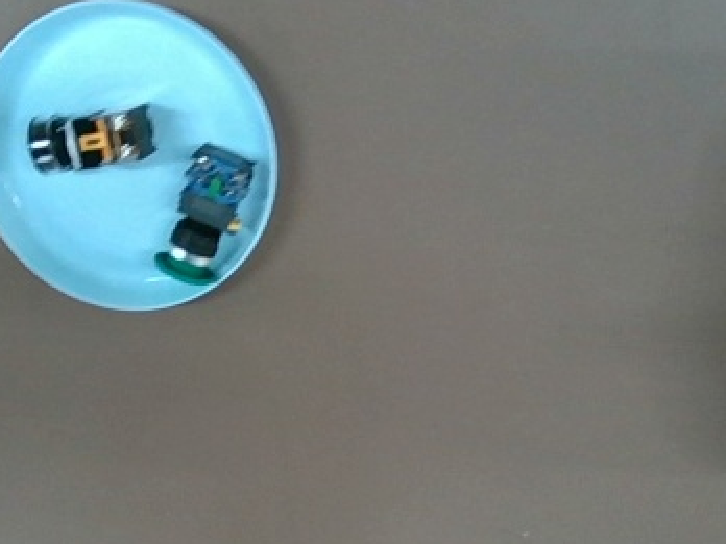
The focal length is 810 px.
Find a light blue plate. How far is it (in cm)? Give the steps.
Position in the image: (86, 230)
Opposite edges: (11, 42), (237, 267)
Size in pixels = sqrt((237 - 11)**2 + (267 - 42)**2) = 319 px
Real size ~ 18.4 cm
Depth = focal length * real size / size in pixels = 810 * 18.4 / 319 = 46.7 cm
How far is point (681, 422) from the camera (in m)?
0.495
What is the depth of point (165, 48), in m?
0.462
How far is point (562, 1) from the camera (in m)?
0.424
